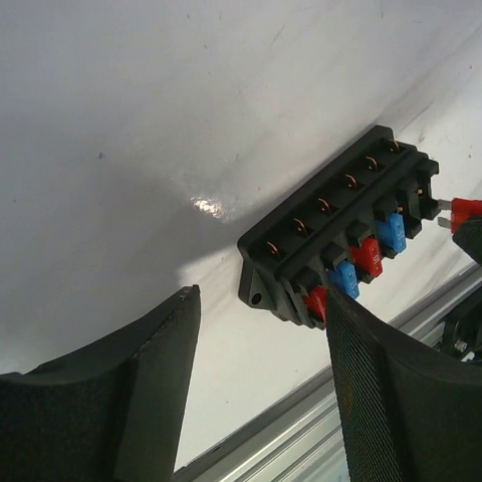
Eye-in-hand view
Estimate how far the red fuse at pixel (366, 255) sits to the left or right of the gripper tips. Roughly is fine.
The arm's lateral step to align the jaws with the red fuse at pixel (366, 255) is 50 millimetres right.

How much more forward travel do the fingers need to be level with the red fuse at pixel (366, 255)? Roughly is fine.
The gripper's remaining advance to be level with the red fuse at pixel (366, 255) is 19 millimetres.

